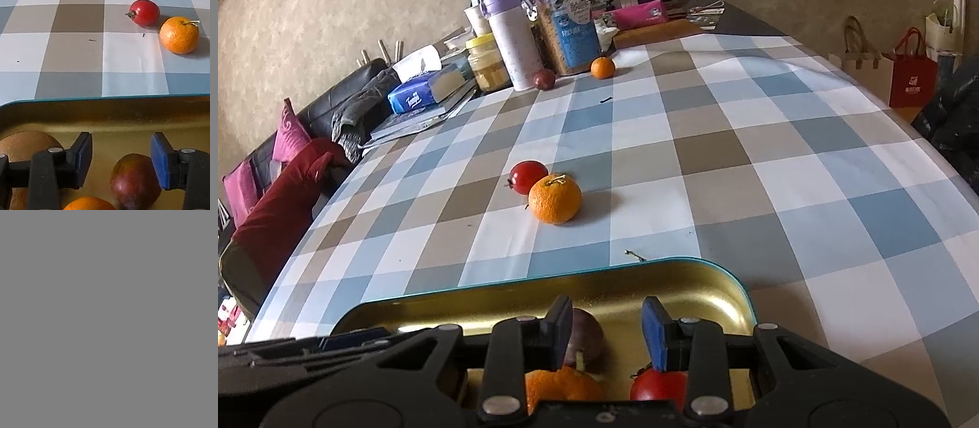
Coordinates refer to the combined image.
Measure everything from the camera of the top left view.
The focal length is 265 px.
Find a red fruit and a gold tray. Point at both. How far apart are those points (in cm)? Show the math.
Red fruit: pixel (145, 13), depth ~ 30.1 cm
Gold tray: pixel (157, 99), depth ~ 20.4 cm
Gap in the image plane ~ 9.2 cm
Depth gap = 30.1 - 20.4 = 9.7 cm
Distance = sqrt(gap in the image plane**2 + depth gap**2) = sqrt(9.2**2 + 9.7**2) = 13.4 cm
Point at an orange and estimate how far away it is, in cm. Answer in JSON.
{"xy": [178, 34], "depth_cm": 26.5}
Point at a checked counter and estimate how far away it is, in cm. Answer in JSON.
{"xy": [14, 23], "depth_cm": 31.3}
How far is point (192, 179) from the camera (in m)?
0.08
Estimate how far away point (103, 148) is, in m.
0.20
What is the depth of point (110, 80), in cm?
25.6
